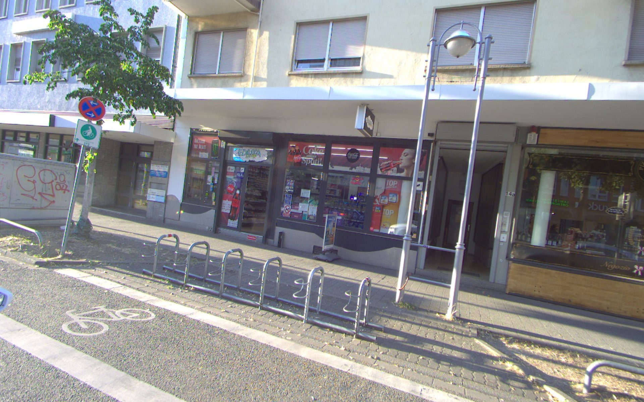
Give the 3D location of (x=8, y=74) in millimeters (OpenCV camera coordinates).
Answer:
(-15043, -6212, 15802)

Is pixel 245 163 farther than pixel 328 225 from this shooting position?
Yes

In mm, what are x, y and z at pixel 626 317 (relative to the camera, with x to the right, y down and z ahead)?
(6011, 2046, 6575)

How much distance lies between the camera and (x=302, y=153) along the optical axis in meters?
9.57

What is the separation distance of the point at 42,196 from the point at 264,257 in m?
5.82

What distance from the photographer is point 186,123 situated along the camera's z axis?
11.4m

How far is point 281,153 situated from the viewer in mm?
9848

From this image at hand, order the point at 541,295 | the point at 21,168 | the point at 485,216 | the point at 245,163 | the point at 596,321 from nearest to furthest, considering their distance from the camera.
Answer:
the point at 596,321 < the point at 541,295 < the point at 21,168 < the point at 245,163 < the point at 485,216

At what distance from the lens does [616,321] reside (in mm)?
6328

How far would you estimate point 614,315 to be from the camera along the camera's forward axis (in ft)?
21.7

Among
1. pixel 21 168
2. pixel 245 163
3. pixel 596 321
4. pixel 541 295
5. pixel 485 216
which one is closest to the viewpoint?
pixel 596 321

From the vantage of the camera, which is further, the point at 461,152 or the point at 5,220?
the point at 461,152

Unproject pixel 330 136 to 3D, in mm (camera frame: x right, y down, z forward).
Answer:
(203, -1995, 9262)

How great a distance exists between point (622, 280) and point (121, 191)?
16.6 m

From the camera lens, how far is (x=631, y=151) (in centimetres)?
664

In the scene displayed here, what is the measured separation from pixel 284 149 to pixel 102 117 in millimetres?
4732

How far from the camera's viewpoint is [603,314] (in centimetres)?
672

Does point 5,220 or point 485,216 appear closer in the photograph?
point 5,220

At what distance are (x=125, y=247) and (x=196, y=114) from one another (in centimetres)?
516

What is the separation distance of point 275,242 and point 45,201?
19.4 feet

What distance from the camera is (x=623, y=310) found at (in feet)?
21.7

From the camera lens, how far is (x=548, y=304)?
6.93 meters

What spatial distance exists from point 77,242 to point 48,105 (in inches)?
455
